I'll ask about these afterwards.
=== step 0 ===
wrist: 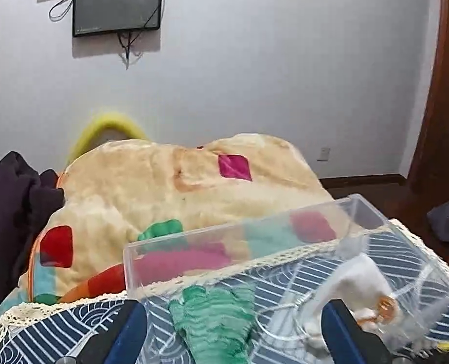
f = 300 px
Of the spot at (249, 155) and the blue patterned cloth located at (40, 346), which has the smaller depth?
the blue patterned cloth located at (40, 346)
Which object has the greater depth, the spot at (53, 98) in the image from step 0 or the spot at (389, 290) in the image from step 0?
the spot at (53, 98) in the image from step 0
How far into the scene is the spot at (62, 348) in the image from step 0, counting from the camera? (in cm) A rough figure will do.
22 centimetres
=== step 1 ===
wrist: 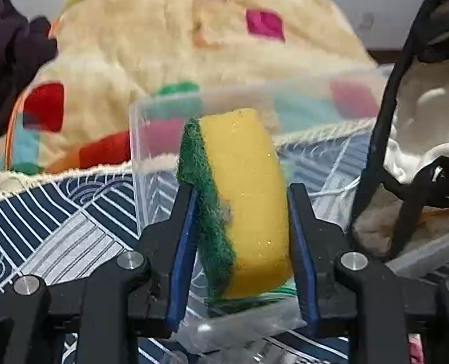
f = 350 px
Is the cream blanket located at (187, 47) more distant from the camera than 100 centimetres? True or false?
false
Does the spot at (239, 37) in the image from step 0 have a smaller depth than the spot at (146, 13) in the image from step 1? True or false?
false
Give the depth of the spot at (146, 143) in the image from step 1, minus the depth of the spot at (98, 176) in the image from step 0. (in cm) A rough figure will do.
-45 centimetres
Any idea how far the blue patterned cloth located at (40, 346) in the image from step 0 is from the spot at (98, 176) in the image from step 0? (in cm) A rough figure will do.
50 centimetres
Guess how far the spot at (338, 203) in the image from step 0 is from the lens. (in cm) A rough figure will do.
31 centimetres
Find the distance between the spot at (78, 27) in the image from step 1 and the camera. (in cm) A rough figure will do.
61 centimetres
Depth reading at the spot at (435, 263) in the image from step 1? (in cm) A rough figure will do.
20 centimetres
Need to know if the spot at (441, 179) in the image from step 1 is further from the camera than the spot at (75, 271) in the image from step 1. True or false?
false
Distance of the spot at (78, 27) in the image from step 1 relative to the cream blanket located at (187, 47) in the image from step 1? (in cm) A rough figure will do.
23 centimetres
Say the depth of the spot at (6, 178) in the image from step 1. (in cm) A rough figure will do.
29 centimetres
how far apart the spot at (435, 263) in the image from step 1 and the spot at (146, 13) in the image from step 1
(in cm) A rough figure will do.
64 centimetres
